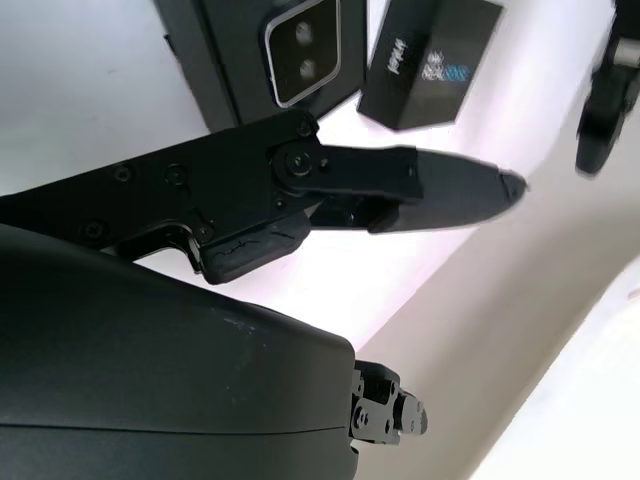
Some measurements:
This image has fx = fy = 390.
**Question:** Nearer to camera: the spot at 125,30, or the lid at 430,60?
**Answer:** the spot at 125,30

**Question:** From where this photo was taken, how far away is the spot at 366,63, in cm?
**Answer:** 21.3 centimeters

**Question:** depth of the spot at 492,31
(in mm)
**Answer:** 286 millimeters

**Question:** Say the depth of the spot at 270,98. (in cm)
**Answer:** 17.3 centimeters

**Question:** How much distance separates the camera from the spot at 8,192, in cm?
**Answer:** 16.3 centimeters

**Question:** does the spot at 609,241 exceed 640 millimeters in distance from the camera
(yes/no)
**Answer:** yes

